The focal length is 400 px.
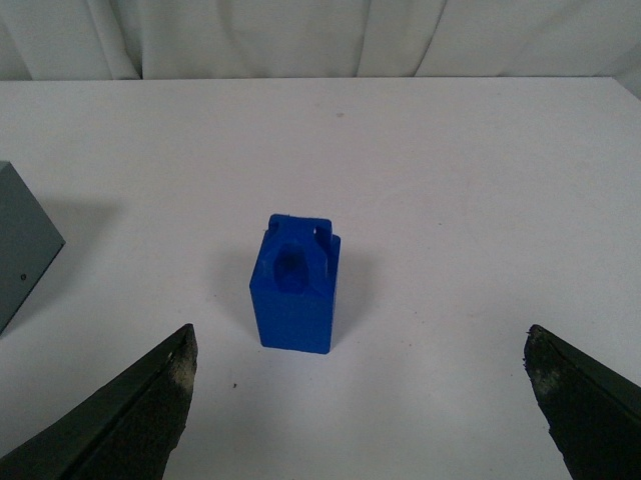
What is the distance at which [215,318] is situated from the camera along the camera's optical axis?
276 millimetres

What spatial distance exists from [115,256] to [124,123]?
7.71 inches

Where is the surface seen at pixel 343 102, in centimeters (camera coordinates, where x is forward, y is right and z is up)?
(47.0, 2.6, 16.8)

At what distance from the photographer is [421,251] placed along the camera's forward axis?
320mm

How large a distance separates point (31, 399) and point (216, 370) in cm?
11.0

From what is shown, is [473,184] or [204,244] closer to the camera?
[204,244]

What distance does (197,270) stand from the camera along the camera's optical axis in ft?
0.991

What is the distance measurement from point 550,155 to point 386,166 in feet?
0.579

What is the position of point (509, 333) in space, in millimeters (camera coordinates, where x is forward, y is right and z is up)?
(272, 129, -61)

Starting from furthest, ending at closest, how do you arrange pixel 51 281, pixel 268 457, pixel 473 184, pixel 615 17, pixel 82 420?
1. pixel 615 17
2. pixel 473 184
3. pixel 51 281
4. pixel 268 457
5. pixel 82 420

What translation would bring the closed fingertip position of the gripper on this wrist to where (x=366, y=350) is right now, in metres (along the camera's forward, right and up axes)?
(0.162, 0.022, -0.047)

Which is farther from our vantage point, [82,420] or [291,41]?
[291,41]

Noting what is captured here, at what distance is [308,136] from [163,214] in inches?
6.76

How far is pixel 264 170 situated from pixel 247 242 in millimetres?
93

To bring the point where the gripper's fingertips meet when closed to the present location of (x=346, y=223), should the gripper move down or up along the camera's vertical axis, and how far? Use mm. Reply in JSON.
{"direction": "up", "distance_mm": 41}

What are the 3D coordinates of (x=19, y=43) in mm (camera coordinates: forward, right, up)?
(455, -347, 232)

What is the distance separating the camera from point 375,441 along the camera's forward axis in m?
0.225

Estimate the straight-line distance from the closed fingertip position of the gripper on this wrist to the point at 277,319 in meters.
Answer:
0.134

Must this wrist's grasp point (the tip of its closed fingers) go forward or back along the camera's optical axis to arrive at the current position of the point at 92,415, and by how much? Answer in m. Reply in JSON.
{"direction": "back", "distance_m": 0.034}

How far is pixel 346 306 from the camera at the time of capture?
0.930ft

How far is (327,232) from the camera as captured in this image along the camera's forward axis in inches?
8.39

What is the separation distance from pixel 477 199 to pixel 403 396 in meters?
0.204

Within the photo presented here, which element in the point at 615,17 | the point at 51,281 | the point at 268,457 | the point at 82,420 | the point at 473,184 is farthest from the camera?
the point at 615,17

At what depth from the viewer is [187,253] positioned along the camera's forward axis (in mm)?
313

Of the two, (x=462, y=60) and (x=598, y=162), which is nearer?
(x=598, y=162)

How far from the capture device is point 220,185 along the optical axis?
1.207 ft

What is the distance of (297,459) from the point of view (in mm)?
219
